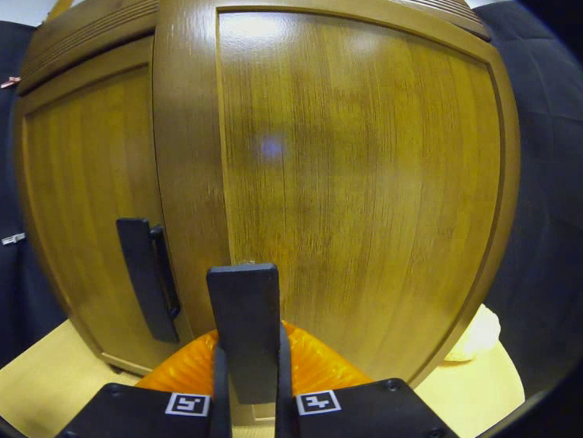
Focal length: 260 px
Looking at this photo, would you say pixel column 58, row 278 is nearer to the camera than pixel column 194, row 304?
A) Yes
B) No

B)

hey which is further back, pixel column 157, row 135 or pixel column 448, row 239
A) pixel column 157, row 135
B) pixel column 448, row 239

B)

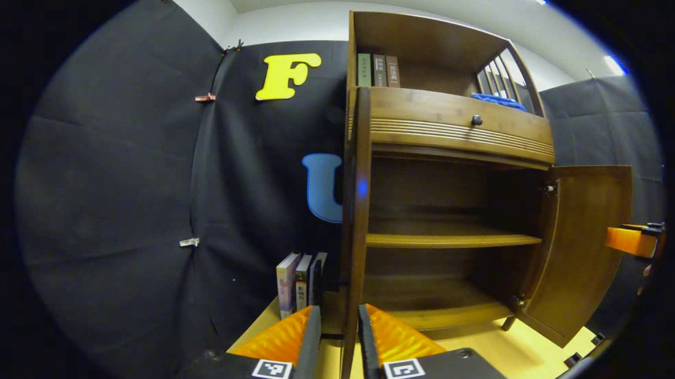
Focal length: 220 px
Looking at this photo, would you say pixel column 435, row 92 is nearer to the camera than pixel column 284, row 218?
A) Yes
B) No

A)

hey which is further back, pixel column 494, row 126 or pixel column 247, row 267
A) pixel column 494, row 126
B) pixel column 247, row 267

B)

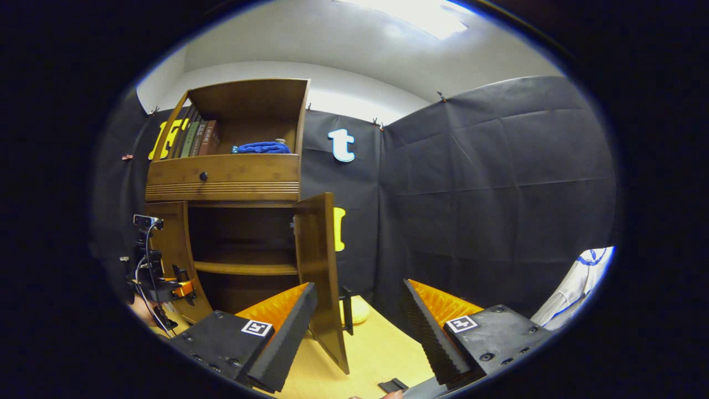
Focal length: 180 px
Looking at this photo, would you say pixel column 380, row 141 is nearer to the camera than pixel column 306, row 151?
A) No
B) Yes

A)

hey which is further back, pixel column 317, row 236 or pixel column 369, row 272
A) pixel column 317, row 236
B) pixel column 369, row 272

B)

